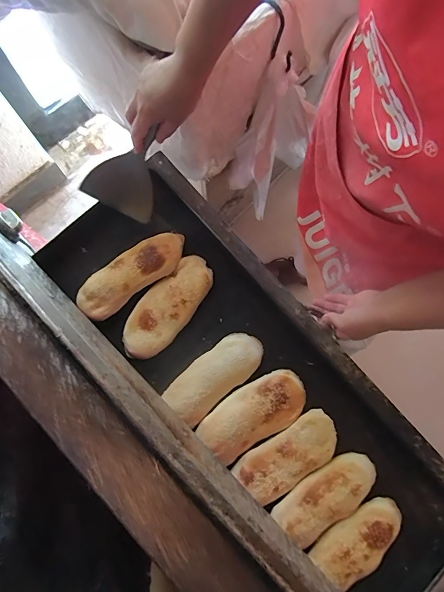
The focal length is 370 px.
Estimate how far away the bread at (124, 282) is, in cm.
63.5
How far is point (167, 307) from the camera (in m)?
0.618
